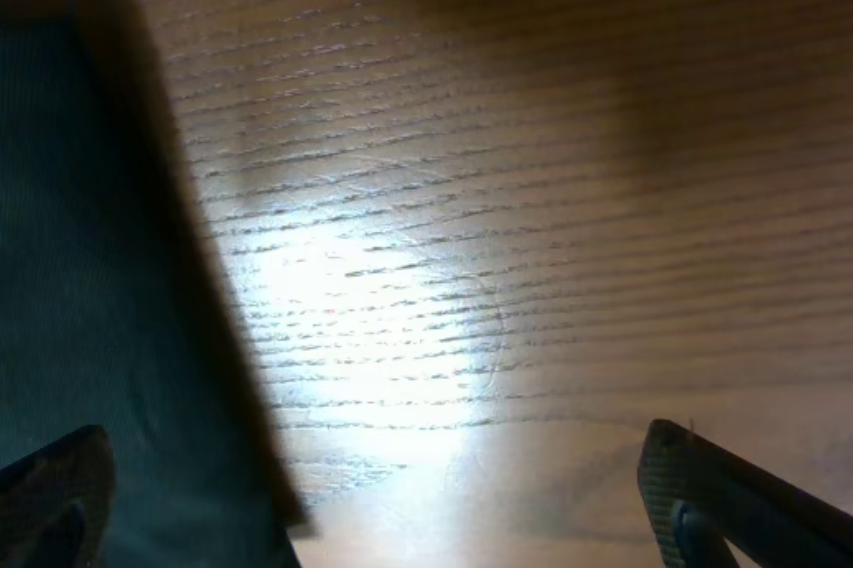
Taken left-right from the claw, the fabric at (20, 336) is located 9.3 centimeters left.
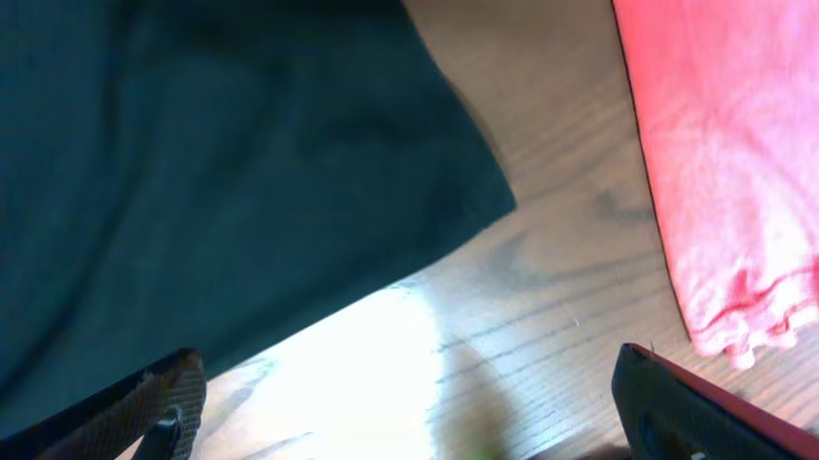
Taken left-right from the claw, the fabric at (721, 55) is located 17.5 centimeters right.
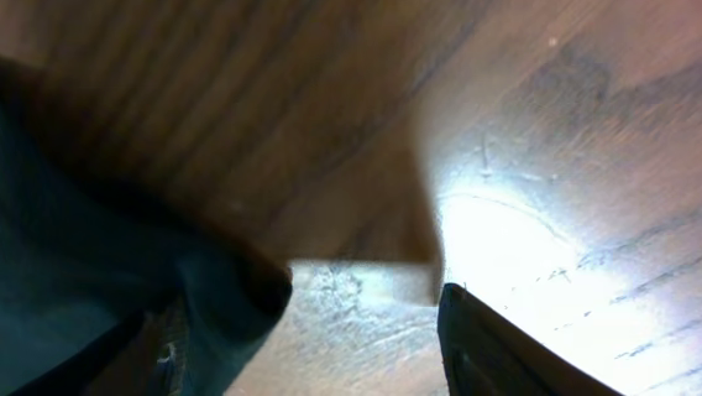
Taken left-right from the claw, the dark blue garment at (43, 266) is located 6.4 centimeters left.
